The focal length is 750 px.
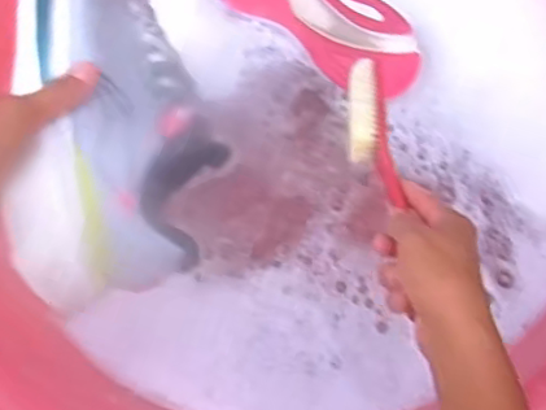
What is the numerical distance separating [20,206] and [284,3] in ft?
1.357

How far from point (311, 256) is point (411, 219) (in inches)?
9.90

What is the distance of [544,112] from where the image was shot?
0.700m

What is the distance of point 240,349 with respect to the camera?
69.6 centimetres

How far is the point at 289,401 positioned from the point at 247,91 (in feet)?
0.986

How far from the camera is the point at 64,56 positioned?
49.2cm

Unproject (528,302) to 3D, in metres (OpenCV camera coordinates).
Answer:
(0.238, 0.090, 0.678)

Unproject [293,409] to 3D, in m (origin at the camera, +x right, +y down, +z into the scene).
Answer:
(0.024, 0.175, 0.683)

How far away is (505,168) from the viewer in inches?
28.26

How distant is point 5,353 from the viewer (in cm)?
58.5

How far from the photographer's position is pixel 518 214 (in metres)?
0.701

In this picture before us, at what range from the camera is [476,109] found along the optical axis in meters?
0.742

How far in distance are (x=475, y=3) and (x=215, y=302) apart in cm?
39.7

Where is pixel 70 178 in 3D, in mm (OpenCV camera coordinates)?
(-117, -18, 473)

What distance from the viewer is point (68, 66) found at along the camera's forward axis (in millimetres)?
492

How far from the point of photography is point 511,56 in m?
0.726

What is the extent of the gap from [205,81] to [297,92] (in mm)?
94
